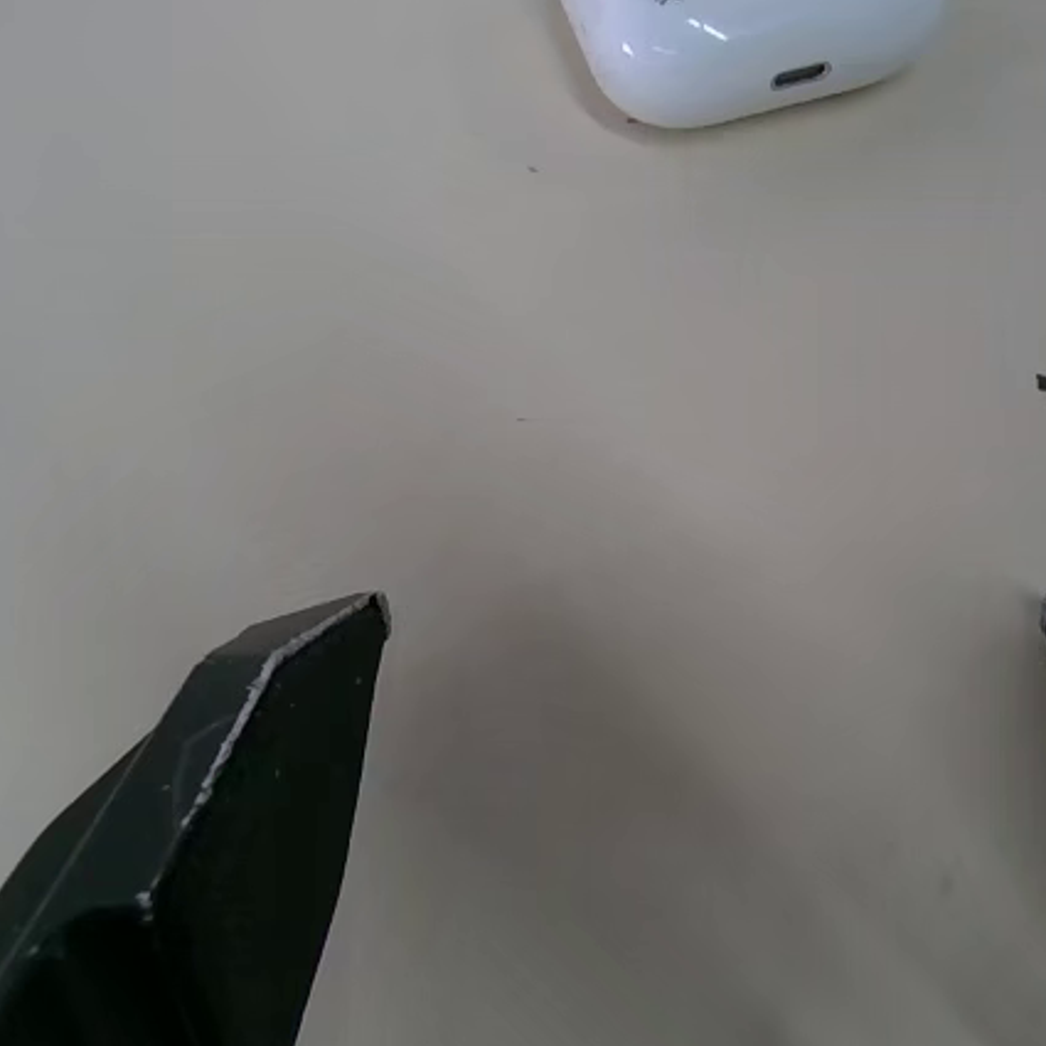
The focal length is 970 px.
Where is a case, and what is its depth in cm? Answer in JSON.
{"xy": [749, 35], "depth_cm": 12.1}
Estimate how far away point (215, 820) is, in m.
0.063
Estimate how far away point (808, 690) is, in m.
0.104
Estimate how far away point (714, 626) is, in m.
0.106
